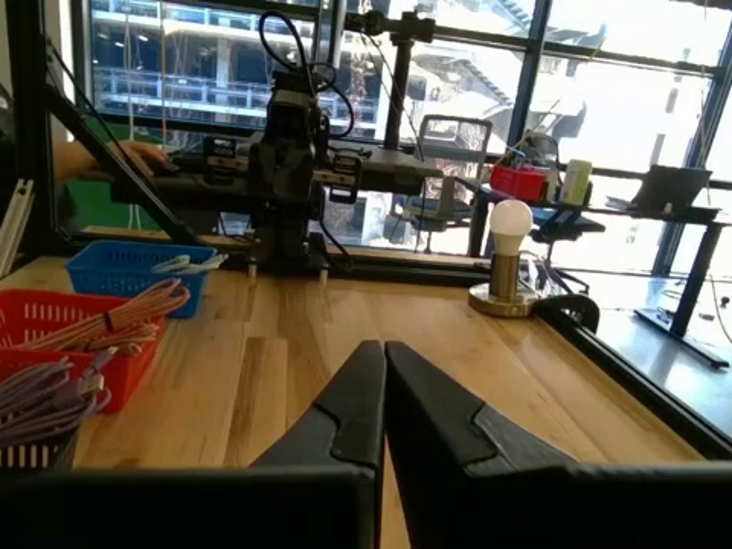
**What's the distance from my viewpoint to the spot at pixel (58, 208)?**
The distance between the lens and the spot at pixel (58, 208) is 0.7 meters.

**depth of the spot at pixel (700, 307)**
Along the camera's viewing axis, the spot at pixel (700, 307) is 3.5 meters out.

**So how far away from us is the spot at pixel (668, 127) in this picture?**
In camera coordinates, the spot at pixel (668, 127) has a depth of 3.8 meters.

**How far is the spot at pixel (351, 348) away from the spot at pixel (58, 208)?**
As the crow flies, the spot at pixel (351, 348) to the spot at pixel (58, 208) is 0.5 meters.

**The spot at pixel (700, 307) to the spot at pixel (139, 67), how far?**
The 3D distance between the spot at pixel (700, 307) and the spot at pixel (139, 67) comes to 4.2 meters.

